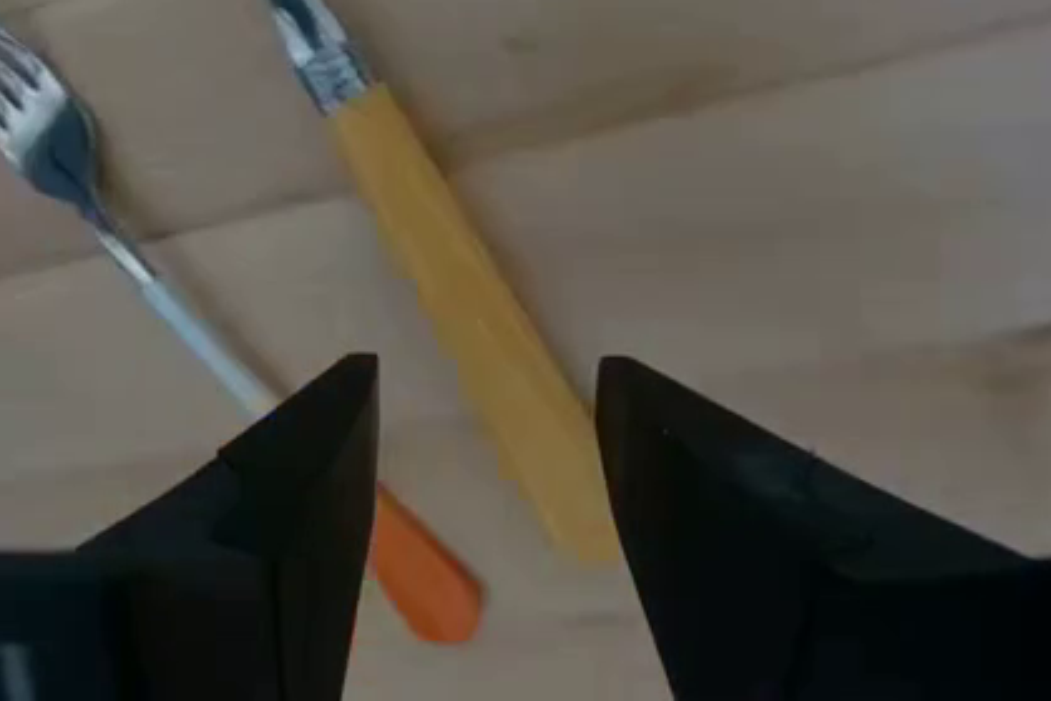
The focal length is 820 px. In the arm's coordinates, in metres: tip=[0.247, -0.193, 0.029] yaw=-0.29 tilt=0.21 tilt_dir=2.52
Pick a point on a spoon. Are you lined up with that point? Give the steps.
Spoon: pixel (368, 174)
Where the gripper would land: (520, 309)
Offset right in the image ≈ -0.027 m
Offset up in the image ≈ 0.023 m
Image right, in the arm's axes = (cos(yaw), sin(yaw)) = (cos(-0.29), sin(-0.29)) = (0.958, -0.286)
Image up, in the arm's axes = (-sin(yaw), cos(yaw)) = (0.286, 0.958)
Move = offset right · image right + offset up · image up = -0.027 · (0.958, -0.286) + 0.023 · (0.286, 0.958) = (-0.019, 0.030) m
Target = tip + move = (0.247, -0.193) + (-0.019, 0.030) = (0.228, -0.163) m
Length of the move = √((-0.019)² + 0.030²) = 0.036 m
Lined up (within 0.02 m)? 0.036 ≥ 0.02, so no
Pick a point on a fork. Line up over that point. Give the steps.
Fork: pixel (91, 199)
Where the gripper would land: (520, 309)
Offset right in the image ≈ -0.085 m
Offset up in the image ≈ 0.015 m
Image right, in the arm's axes = (cos(yaw), sin(yaw)) = (cos(-0.29), sin(-0.29)) = (0.958, -0.286)
Image up, in the arm's axes = (-sin(yaw), cos(yaw)) = (0.286, 0.958)
Move = offset right · image right + offset up · image up = -0.085 · (0.958, -0.286) + 0.015 · (0.286, 0.958) = (-0.077, 0.039) m
Target = tip + move = (0.247, -0.193) + (-0.077, 0.039) = (0.170, -0.154) m
Length of the move = √((-0.077)² + 0.039²) = 0.086 m
Already lined up (within 0.02 m)? 0.086 ≥ 0.02, so no
